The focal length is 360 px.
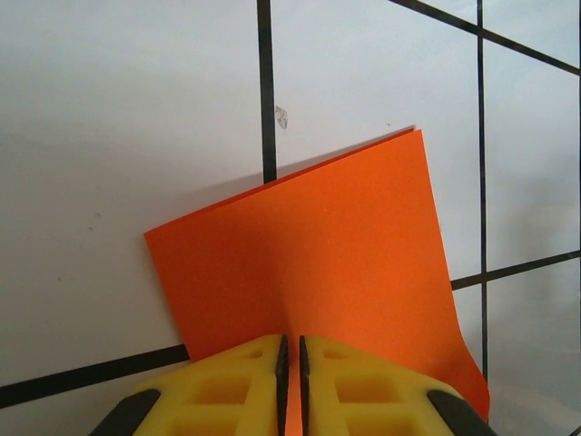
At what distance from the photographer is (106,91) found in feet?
0.238

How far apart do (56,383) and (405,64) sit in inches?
5.10

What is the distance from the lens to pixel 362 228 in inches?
4.24

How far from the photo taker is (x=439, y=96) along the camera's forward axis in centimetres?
13.1

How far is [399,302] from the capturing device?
11.7cm

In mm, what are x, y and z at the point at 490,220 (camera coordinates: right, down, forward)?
(85, 0, 150)

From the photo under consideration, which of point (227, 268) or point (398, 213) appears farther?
point (398, 213)

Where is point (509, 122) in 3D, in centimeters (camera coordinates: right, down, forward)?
(9.8, -4.3, 15.7)

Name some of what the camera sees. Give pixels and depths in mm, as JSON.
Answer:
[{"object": "sheet", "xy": [318, 244], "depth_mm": 99}]

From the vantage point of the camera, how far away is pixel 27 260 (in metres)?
0.066

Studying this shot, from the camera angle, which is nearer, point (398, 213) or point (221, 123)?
point (221, 123)

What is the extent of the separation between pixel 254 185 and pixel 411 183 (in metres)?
0.058

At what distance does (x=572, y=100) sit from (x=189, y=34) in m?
0.208

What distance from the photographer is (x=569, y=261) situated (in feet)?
0.633

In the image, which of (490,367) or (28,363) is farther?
(490,367)

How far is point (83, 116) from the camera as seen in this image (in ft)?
0.231

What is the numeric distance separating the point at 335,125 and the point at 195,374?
0.074 m

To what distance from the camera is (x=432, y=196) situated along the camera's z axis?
12.7 centimetres
